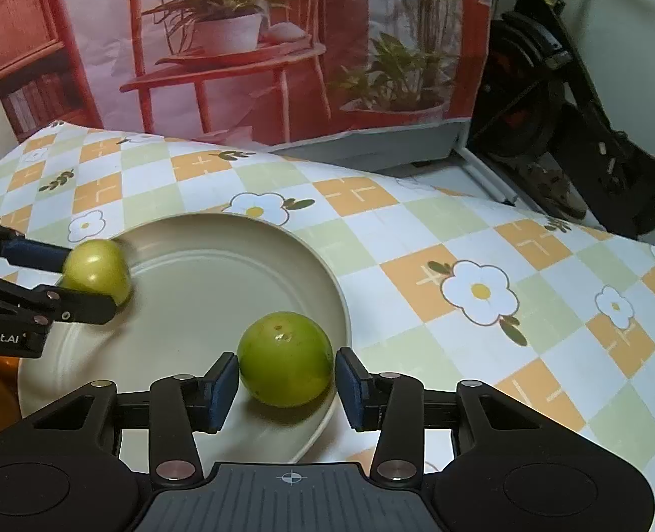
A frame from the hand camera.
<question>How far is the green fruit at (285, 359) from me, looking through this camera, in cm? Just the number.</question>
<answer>14.9</answer>
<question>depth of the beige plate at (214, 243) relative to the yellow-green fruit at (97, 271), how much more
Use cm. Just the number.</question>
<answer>5.7</answer>
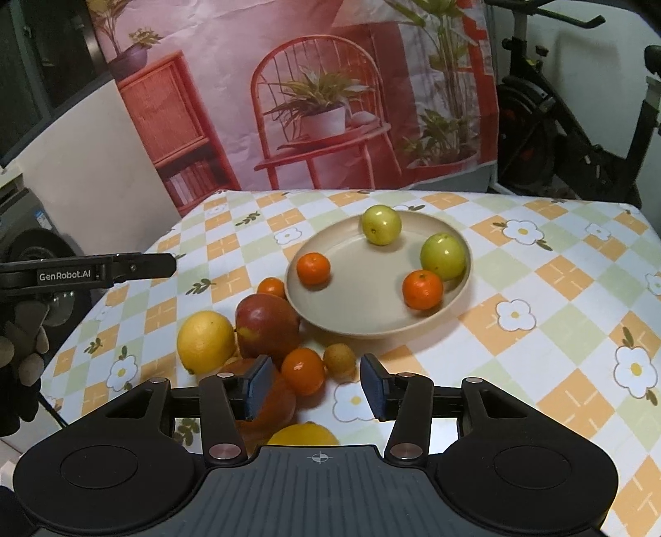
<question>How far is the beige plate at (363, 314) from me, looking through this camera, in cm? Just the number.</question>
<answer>29.4</answer>
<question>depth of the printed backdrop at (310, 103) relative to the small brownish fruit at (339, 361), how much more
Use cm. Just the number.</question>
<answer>56.0</answer>
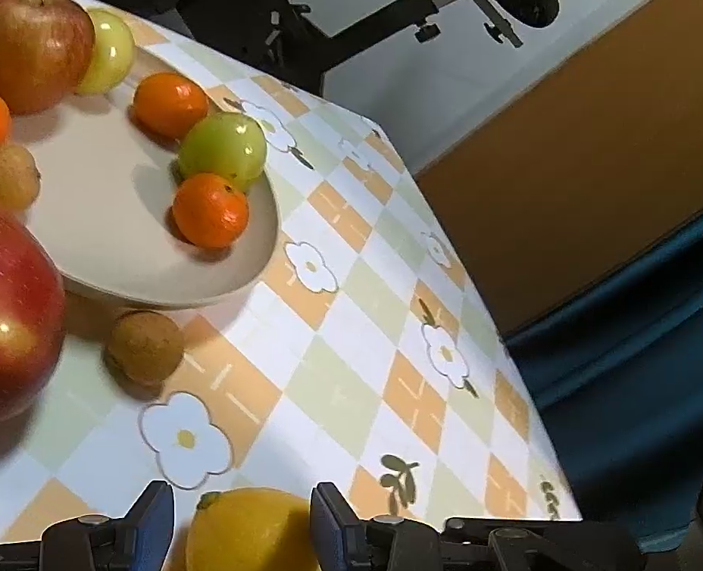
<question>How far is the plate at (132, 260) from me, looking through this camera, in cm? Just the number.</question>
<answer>23.1</answer>
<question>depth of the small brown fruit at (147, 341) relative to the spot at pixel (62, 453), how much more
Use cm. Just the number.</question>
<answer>2.7</answer>
